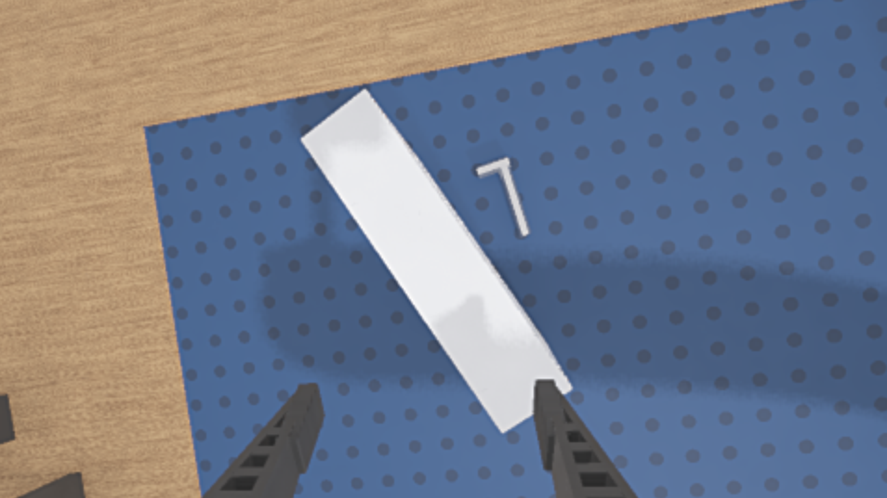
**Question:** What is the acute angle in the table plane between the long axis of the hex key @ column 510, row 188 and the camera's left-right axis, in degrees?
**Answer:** about 72 degrees

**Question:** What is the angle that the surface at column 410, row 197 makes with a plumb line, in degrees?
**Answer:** about 90 degrees

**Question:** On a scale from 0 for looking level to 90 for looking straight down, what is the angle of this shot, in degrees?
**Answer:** about 82 degrees

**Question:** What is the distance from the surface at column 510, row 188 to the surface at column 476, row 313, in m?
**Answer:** about 0.17 m

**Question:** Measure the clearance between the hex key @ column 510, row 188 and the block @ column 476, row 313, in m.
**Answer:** about 0.03 m

